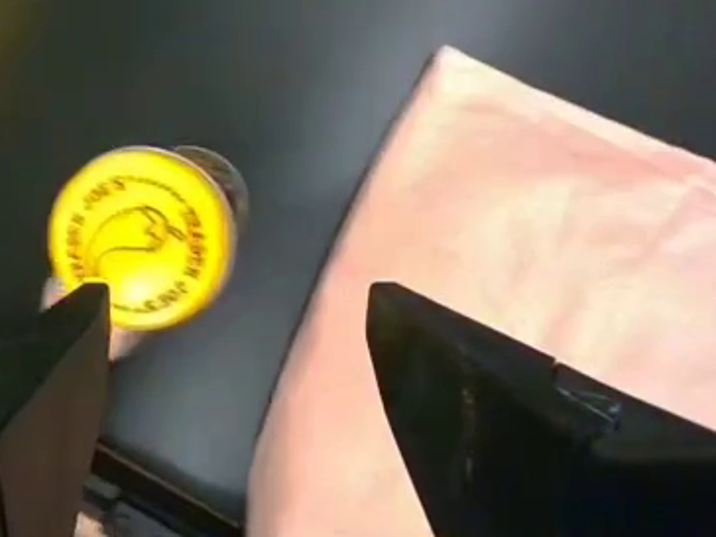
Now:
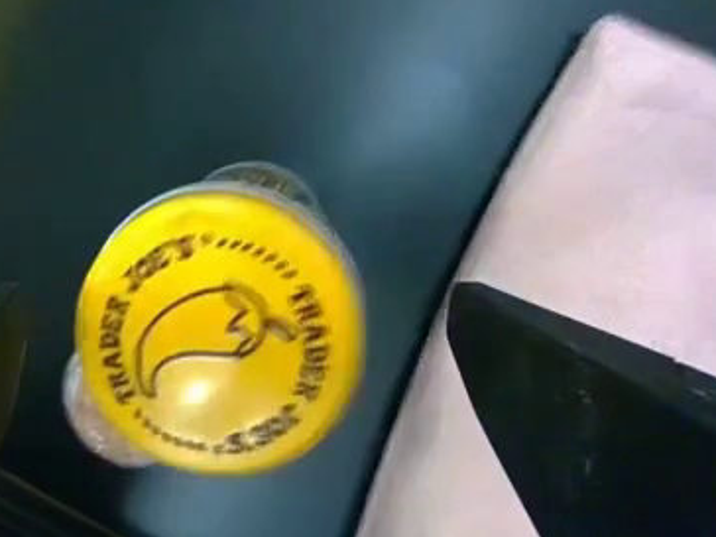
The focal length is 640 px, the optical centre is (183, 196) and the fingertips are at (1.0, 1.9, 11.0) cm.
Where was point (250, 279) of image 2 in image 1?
[158, 203]
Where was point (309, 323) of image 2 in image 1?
[193, 230]
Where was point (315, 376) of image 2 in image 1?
[197, 263]
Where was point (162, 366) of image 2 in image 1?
[103, 256]
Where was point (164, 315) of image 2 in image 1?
[106, 223]
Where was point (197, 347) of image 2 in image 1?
[126, 244]
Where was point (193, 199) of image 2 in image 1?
[129, 154]
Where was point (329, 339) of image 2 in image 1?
[205, 241]
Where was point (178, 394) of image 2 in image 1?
[112, 274]
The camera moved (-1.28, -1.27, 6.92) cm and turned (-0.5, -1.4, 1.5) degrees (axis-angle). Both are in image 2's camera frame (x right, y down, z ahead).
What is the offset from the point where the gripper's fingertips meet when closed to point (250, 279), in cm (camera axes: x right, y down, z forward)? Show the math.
In image 1: (158, 203)
Lens distortion: small
Without the rotation = (158, 203) rotated by (0.5, 1.4, -1.5) degrees = (174, 198)
Disparity in y = 198 - 279 = -81 px
Pixels from centre = 198 - 196 = 2 px
Depth = (focal length * move down - pixels from centre * move ahead) / disparity = (640 * (-1.27) - 2 * 6.92) / (-81) = (-812.8 - 13.84) / (-81) = -826.64 / (-81) = 10.2 cm
Right of the camera = (x - centre x) * depth / focal length = (250 - 183) * 10.2 / 640 = 1.1 cm
Down from the camera = (y - centre y) * depth / focal length = (279 - 196) * 10.2 / 640 = 1.3 cm
From the fingertips = (right, down, depth) - fingertips = (1.1, 1.3, 10.2) - (1.0, 1.9, 11.0) = (0.1, -0.6, -0.8) cm
Between the fingers? yes
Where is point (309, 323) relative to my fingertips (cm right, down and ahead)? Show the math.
In image 1: (193, 230)
Lens distortion: small
Without the rotation = (193, 230) rotated by (0.5, 1.4, -1.5) degrees = (209, 224)
Disparity in x = 209 - 309 = -100 px
Pixels from centre = 209 - 183 = 26 px
Depth = (focal length * move right - pixels from centre * move ahead) / disparity = (640 * (-1.28) - 26 * 6.92) / (-100) = (-819.2 - 179.92) / (-100) = -999.12 / (-100) = 10.0 cm
Right of the camera = (x - centre x) * depth / focal length = (309 - 183) * 10.0 / 640 = 2.0 cm
Down from the camera = (y - centre y) * depth / focal length = (323 - 196) * 10.0 / 640 = 2.0 cm
From the fingertips = (right, down, depth) - fingertips = (2.0, 2.0, 10.0) - (1.0, 1.9, 11.0) = (1.0, 0.1, -1.0) cm
Between the fingers? yes
